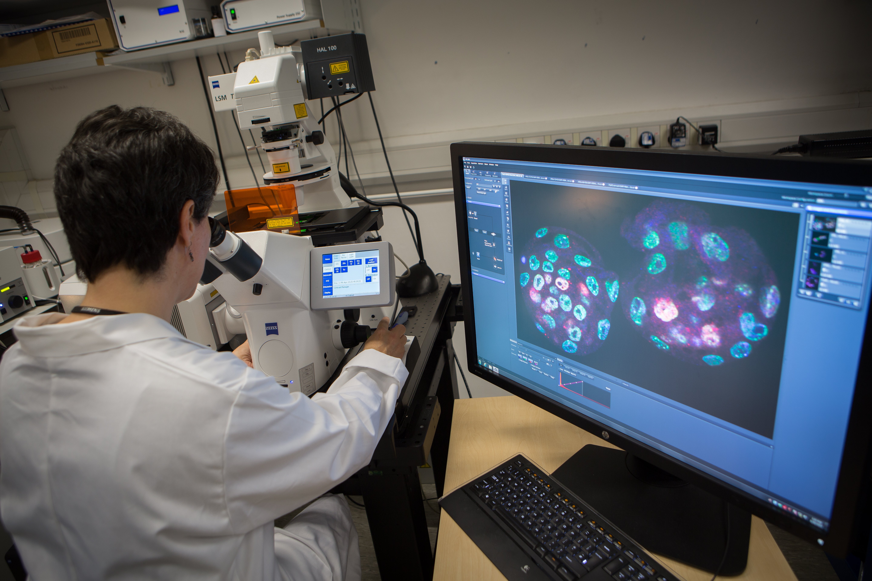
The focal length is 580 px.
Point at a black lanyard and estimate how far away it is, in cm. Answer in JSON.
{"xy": [93, 310], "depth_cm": 71.0}
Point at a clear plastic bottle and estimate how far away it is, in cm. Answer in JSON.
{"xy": [39, 274], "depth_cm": 159.9}
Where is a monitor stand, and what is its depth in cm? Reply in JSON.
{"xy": [658, 509], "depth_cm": 73.0}
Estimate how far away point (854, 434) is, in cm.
51.5
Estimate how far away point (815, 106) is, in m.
1.685
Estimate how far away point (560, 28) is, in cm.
176.4
